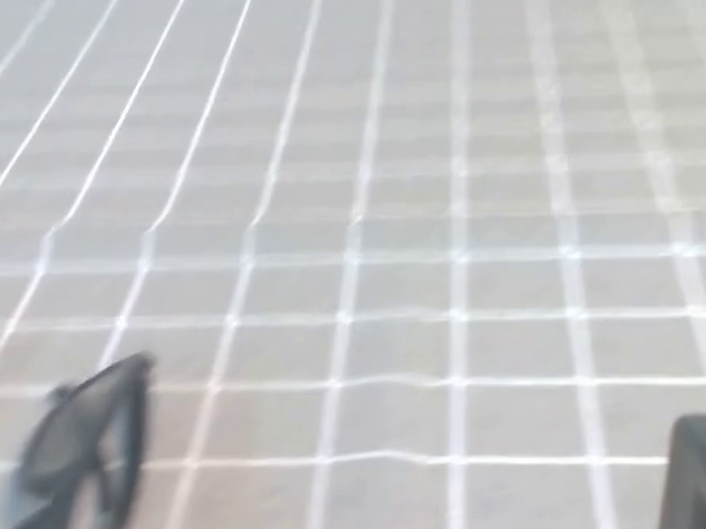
Input: which one closer to camera, the point at (11, 7) or the point at (160, 521)?
Output: point at (160, 521)
Input: Find which of the point at (112, 130) and the point at (408, 354) lies farther from the camera.
Output: point at (112, 130)
Input: Can you tell how far the point at (144, 400) is from the camera in inches? Number only.
Output: 15.0
Input: What distance separates the point at (533, 0) from the camera in inches? Number only.
Output: 26.6
